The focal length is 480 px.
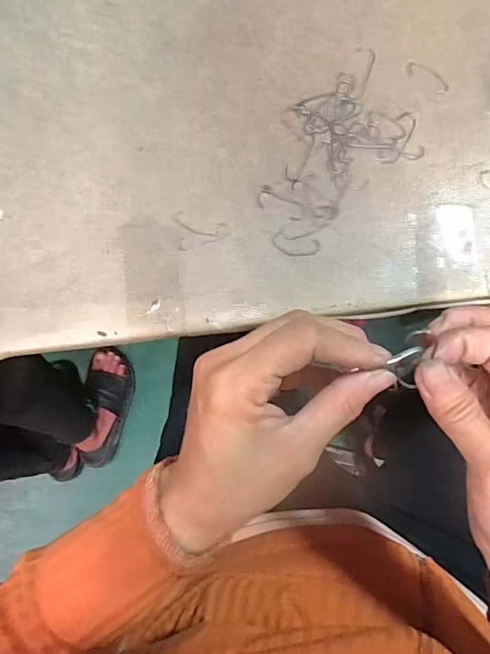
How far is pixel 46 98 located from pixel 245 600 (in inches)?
16.28

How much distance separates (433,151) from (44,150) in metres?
0.314

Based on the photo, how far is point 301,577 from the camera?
322 mm

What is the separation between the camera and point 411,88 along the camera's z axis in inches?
14.88

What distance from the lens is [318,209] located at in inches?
15.04

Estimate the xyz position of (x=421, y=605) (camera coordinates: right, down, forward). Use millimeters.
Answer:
(113, 177, 305)

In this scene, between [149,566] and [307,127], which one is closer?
[149,566]

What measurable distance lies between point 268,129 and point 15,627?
36.2cm

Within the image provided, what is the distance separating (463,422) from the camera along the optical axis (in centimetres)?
20.3

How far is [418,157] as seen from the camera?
1.231 ft

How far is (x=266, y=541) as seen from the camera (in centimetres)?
37.1

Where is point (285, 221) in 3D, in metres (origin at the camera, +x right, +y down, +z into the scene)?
(0.033, -0.085, 0.383)

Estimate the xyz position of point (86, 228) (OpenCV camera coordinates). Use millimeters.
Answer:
(-126, -80, 392)

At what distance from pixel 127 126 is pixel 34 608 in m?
0.341

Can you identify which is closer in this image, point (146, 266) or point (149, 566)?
point (149, 566)

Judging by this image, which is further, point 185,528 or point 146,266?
point 146,266

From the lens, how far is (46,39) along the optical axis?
0.413 m

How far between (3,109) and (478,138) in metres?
0.386

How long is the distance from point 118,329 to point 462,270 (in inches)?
10.67

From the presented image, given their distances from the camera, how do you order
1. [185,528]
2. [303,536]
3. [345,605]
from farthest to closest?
[303,536] → [345,605] → [185,528]

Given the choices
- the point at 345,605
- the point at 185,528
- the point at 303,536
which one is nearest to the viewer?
the point at 185,528

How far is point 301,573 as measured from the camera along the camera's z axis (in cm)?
32.6

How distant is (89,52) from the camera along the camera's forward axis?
0.413 m
